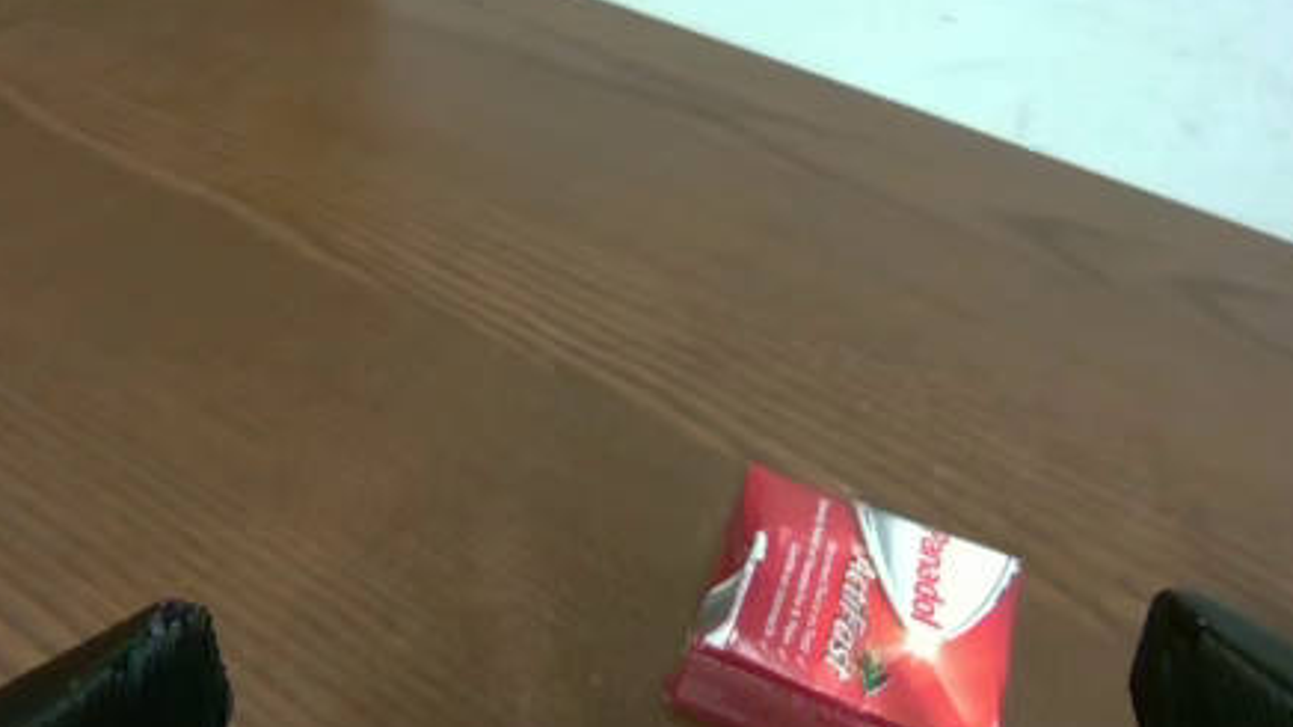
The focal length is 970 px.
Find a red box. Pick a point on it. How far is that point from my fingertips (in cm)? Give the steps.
Where the fingertips would meet: pixel (648, 648), depth: about 9.5 cm
Red box: pixel (849, 642), depth: about 24.9 cm
Ahead = object depth - fingertip depth = 24.9 - 9.5 = 15.4 cm
Right of the fingertips: about 5.0 cm
Down from the fingertips: about 5.3 cm
Distance = sqrt(ahead^2 + right^2 + down^2) = sqrt(15.4^2 + 5.0^2 + 5.3^2) = 17.0 cm
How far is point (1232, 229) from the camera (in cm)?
54.3
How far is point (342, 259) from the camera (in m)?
0.397
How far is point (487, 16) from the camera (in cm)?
61.7
